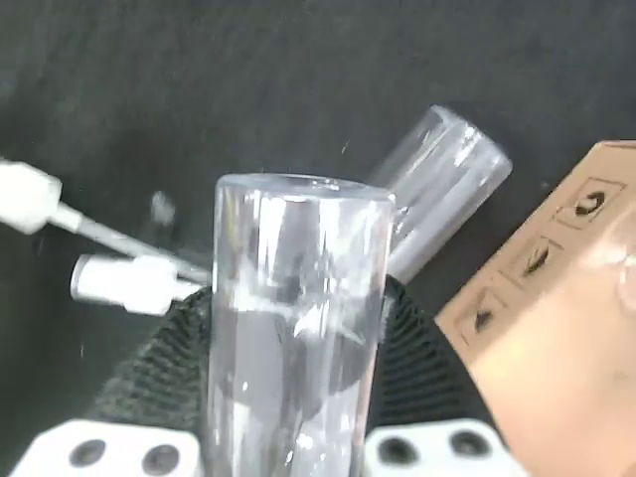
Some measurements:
Operator: Which has more distance from the camera: the surface at (390, 432) or the surface at (46, 257)?
Robot: surface at (46, 257)
Operator: I need to know: is the surface at (628, 123) over 4.9 inches from the camera? (yes/no)
Robot: Yes.
Operator: Can you tell how far the surface at (290, 113) is from the camera (inches)? A rough figure will do. Number only.
Robot: 8
Operator: Camera distance of the surface at (564, 90) (inches)? A rough figure will do. Number only.
Robot: 8
Operator: Let me know the depth of the surface at (211, 14). Report lengths in inches. A rough figure will do. Number only.
Robot: 7
Operator: Report the depth value at the surface at (60, 138). Report lengths in inches. A rough figure will do. Number only.
Robot: 8
